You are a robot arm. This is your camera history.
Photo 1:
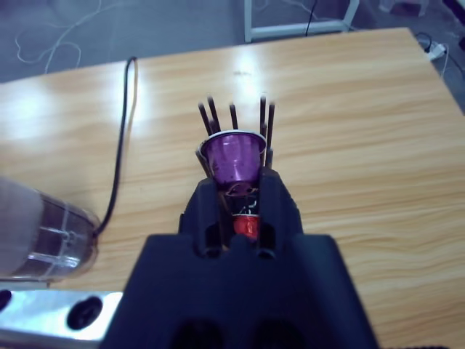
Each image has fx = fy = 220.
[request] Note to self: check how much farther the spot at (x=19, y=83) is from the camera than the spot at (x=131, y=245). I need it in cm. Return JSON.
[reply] {"value_cm": 13.7}
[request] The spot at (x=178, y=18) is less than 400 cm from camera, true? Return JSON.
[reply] {"value": true}
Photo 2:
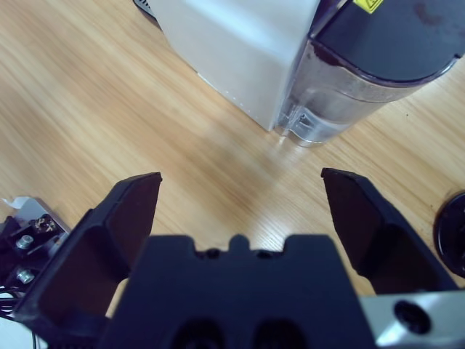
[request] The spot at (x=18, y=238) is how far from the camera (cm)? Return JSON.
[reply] {"value_cm": 25.4}
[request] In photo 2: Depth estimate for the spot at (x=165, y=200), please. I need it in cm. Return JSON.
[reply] {"value_cm": 28.4}
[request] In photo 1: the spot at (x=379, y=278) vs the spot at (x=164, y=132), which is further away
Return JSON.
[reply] {"value": "spot at (x=164, y=132)"}
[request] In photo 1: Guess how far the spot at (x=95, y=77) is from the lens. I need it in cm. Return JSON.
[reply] {"value_cm": 43.4}
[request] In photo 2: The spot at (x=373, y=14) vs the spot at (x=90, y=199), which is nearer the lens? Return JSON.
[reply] {"value": "spot at (x=373, y=14)"}
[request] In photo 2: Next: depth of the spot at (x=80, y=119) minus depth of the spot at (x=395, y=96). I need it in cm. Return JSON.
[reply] {"value_cm": 17.1}
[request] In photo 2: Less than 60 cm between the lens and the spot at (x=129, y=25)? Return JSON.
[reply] {"value": true}
